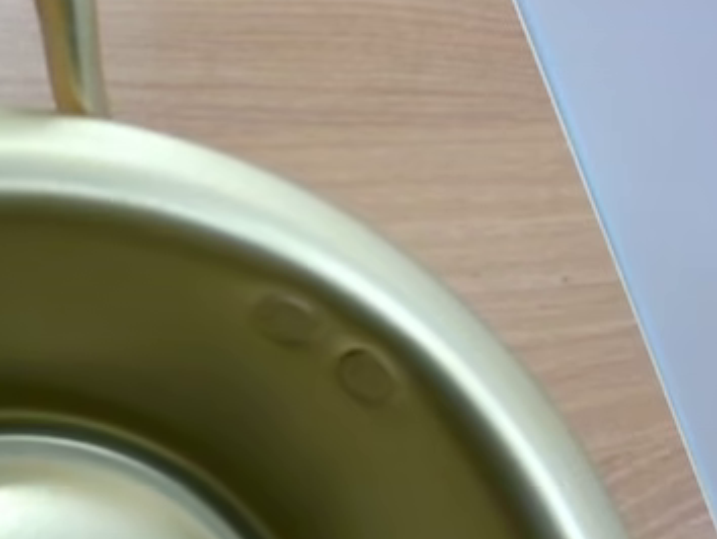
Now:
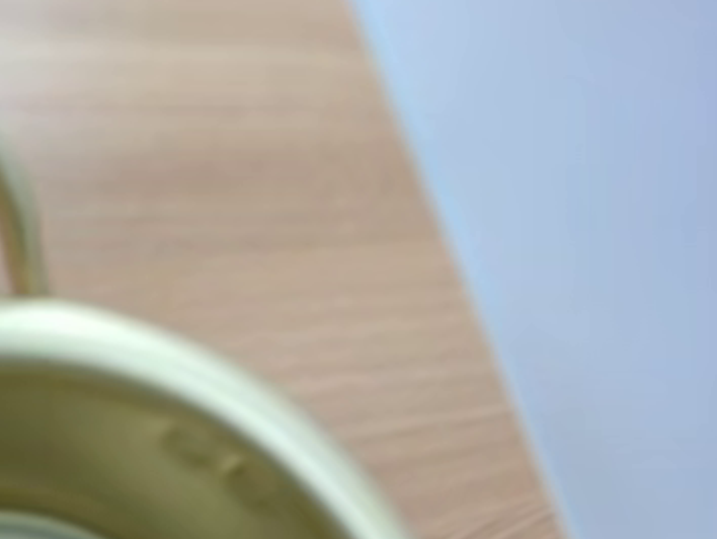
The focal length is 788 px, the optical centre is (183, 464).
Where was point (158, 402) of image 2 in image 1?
[252, 263]
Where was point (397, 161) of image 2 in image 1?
[504, 32]
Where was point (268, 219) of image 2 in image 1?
[353, 93]
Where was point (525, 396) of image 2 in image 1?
[652, 310]
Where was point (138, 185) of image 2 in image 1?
[202, 45]
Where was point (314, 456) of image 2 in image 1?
[456, 342]
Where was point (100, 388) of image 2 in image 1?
[175, 242]
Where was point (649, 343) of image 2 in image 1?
out of view
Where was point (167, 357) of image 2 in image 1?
[265, 202]
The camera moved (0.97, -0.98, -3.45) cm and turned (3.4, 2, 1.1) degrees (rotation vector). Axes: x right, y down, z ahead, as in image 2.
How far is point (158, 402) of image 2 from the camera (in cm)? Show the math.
Same point in image 1: (252, 263)
Lens distortion: small
Without the rotation = (252, 263) rotated by (-3.4, -2, -1.1) degrees = (220, 312)
Disparity in y = 312 − 402 = -90 px
Pixels from centre = 312 − 464 = -152 px
Depth = (focal length × move down − pixels from centre × move ahead) ÷ disparity = (788 × (-0.98) − (-152) × (-3.45)) ÷ (-90) = (-772.24 − 524.4) ÷ (-90) = -1296.64 ÷ (-90) = 14.4 cm
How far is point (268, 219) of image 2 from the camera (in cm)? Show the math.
Same point in image 1: (353, 93)
Lens distortion: small
Without the rotation = (353, 93) rotated by (-3.4, -2, -1.1) degrees = (314, 148)
Disparity in y = 148 − 219 = -71 px
Pixels from centre = 148 − 464 = -316 px
Depth = (focal length × move down − pixels from centre × move ahead) ÷ disparity = (788 × (-0.98) − (-316) × (-3.45)) ÷ (-71) = (-772.24 − 1090.2) ÷ (-71) = -1862.44 ÷ (-71) = 26.2 cm
